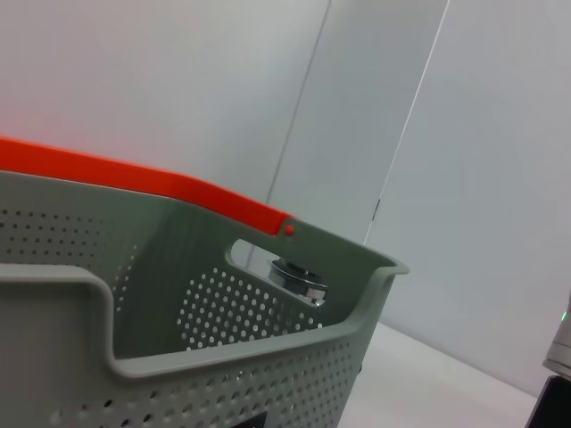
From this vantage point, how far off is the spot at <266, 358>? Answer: Roughly 10.5 inches from the viewpoint.
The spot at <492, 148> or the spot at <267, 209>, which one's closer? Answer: The spot at <267, 209> is closest.
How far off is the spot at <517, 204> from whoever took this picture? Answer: That's 34.8 inches.
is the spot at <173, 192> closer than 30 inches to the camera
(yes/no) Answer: Yes.
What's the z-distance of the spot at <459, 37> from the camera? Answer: Estimated at 37.7 inches.
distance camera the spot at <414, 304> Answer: Somewhere near 37.8 inches.
